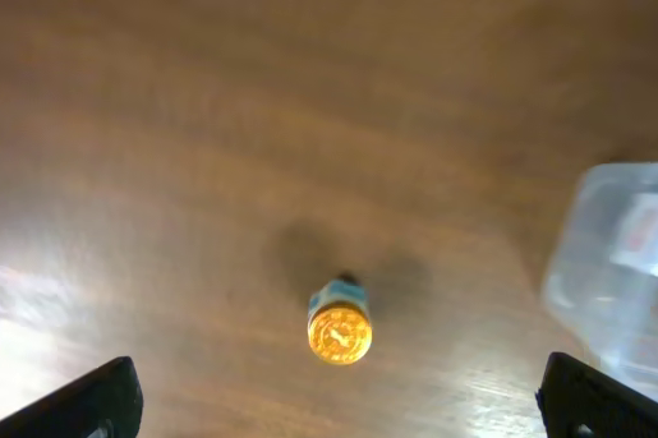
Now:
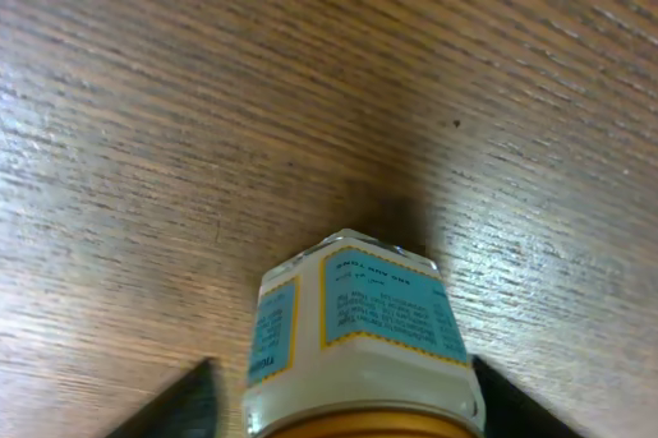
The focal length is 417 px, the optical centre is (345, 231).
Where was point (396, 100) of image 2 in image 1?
[342, 242]
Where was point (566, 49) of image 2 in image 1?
[381, 226]
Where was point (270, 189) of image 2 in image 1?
[311, 268]
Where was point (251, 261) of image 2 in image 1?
[305, 293]
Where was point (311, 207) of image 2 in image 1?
[322, 273]
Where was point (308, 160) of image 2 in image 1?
[321, 259]
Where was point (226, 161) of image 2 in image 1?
[299, 261]
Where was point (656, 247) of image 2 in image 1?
[433, 279]
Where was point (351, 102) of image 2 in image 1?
[331, 243]
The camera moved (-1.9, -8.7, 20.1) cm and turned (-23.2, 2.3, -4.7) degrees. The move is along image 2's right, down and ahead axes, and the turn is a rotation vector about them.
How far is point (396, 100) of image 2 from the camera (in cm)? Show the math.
Match in image 1: (342, 242)
Lens distortion: small
Corrected for the turn = (342, 242) rotated by (23.2, -2.3, 4.7) degrees = (331, 64)
Shift in x = 331 - 396 = -65 px
Pixels from centre = 331 - 345 = -14 px
Depth = (focal length × move right - pixels from centre × move ahead) / shift = (417 × (-1.9) - (-14) × 20.1) / (-65) = (-792.3 - (-281.4)) / (-65) = -510.9 / (-65) = 7.9 cm
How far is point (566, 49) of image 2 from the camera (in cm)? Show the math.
Match in image 1: (381, 226)
Lens distortion: small
Corrected for the turn = (381, 226) rotated by (23.2, -2.3, 4.7) degrees = (374, 49)
Shift in x = 374 - 566 = -192 px
Pixels from centre = 374 - 345 = 29 px
Depth = (focal length × move right - pixels from centre × move ahead) / shift = (417 × (-1.9) - 29 × 20.1) / (-192) = (-792.3 - 582.9) / (-192) = -1375.2 / (-192) = 7.2 cm
